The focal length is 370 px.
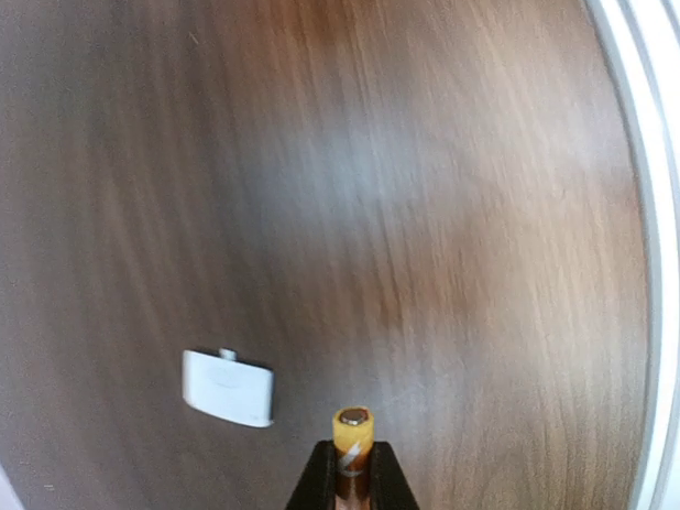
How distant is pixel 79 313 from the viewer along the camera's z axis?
19.9 cm

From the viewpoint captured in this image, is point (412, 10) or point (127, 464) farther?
point (127, 464)

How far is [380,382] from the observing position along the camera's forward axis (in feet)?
0.526

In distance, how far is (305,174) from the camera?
6.16 inches

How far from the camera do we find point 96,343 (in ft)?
0.652

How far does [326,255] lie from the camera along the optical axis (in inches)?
6.25

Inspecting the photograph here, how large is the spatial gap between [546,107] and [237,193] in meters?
0.142

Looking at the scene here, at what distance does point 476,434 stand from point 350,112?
0.157m

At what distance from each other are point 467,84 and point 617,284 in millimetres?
110

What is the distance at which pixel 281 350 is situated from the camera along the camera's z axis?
169mm

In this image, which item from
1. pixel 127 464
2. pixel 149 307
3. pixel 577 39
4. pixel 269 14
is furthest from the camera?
pixel 127 464

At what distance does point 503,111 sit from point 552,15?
0.057 m

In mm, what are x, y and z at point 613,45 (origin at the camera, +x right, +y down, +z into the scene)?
(124, -97, 118)

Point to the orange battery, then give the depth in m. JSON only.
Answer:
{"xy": [352, 425], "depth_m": 0.081}

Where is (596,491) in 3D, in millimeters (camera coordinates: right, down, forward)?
(143, 131, 142)

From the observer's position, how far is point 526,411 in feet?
0.483

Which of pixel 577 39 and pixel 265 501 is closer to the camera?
pixel 577 39

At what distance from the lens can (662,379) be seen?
5.06 inches
